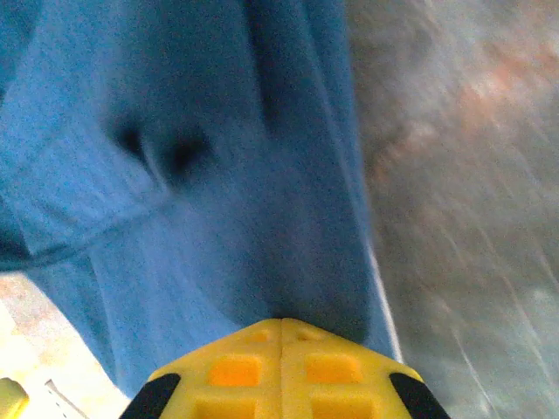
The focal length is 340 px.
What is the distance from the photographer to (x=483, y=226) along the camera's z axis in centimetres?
6.4

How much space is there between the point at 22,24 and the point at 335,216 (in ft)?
0.407

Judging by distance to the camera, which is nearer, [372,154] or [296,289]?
[372,154]

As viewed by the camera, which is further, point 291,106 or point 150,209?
point 150,209

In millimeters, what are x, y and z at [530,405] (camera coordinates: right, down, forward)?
(54, 44, 75)

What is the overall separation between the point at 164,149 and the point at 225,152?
0.069 ft

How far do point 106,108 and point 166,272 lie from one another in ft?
0.188

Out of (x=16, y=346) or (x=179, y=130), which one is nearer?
(x=179, y=130)

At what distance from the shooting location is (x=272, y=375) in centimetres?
6.3

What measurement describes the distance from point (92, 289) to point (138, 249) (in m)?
0.060

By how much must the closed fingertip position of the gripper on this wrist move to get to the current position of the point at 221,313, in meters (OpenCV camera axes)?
(-0.021, 0.000, 0.018)

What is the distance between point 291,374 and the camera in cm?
6.3

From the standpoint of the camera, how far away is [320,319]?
0.298ft

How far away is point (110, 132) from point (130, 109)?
1.3 cm

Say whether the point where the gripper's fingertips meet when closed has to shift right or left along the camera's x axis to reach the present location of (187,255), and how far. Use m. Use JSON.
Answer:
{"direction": "left", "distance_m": 0.031}

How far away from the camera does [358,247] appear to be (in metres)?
0.079

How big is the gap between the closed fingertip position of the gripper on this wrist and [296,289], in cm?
1.4

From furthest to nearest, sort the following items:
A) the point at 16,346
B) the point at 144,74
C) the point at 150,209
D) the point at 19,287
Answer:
the point at 16,346
the point at 19,287
the point at 150,209
the point at 144,74

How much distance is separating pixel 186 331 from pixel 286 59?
10.3cm

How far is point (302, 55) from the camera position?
0.067m

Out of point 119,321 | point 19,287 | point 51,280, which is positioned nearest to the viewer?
point 119,321

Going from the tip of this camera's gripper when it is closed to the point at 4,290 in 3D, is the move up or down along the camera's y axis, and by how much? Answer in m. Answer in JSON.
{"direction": "down", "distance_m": 0.063}

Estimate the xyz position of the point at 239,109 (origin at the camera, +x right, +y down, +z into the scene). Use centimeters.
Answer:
(-1.0, -2.2, 7.8)

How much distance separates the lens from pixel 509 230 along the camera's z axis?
0.203 ft

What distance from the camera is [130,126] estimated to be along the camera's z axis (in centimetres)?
9.6

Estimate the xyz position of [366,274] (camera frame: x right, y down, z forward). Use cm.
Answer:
(2.0, 1.6, 8.1)

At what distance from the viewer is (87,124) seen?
106mm
